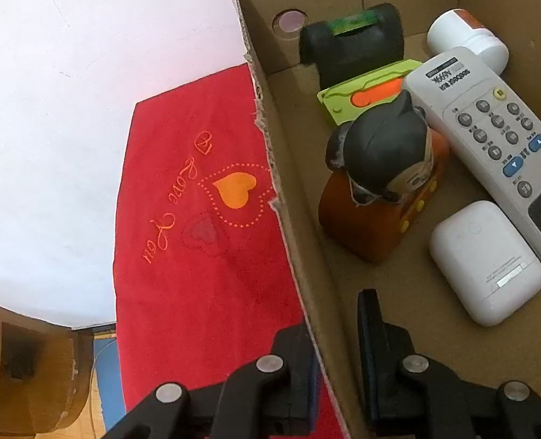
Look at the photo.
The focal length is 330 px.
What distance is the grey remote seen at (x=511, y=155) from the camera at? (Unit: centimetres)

13.1 centimetres.

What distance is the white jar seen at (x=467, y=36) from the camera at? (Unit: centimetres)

16.1 centimetres.

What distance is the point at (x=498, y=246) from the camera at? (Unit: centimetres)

12.3 centimetres.

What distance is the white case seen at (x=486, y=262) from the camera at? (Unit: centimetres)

12.3 centimetres.

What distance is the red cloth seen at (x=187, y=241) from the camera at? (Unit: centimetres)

25.5 centimetres.

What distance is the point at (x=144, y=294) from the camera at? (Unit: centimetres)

25.0 centimetres.

